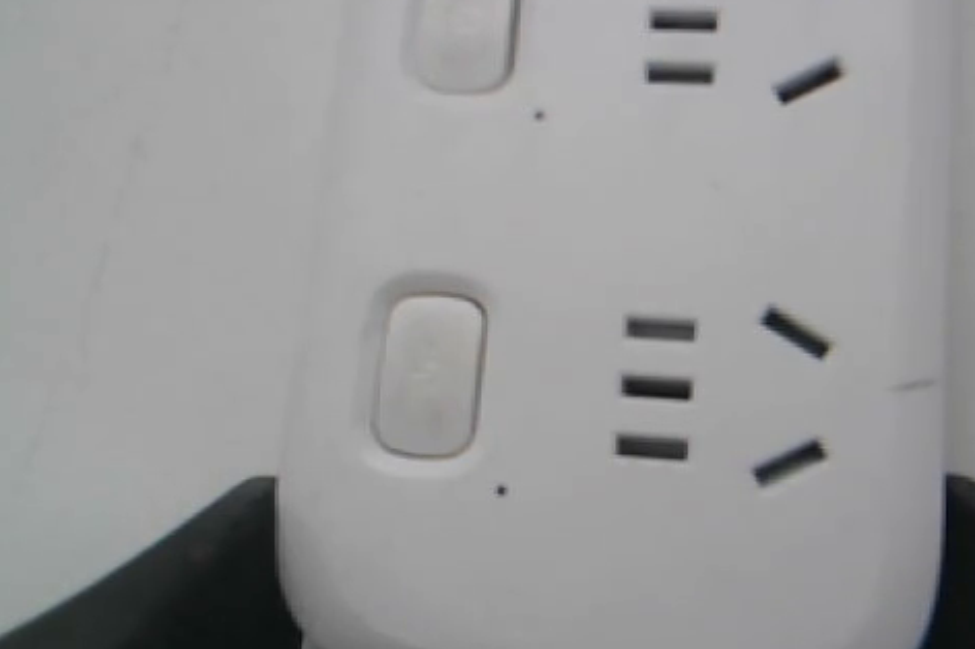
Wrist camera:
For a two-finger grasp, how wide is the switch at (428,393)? About 1.1 centimetres.
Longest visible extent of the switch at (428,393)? About 1.7 centimetres.
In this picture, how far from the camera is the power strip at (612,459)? About 10.4 centimetres.
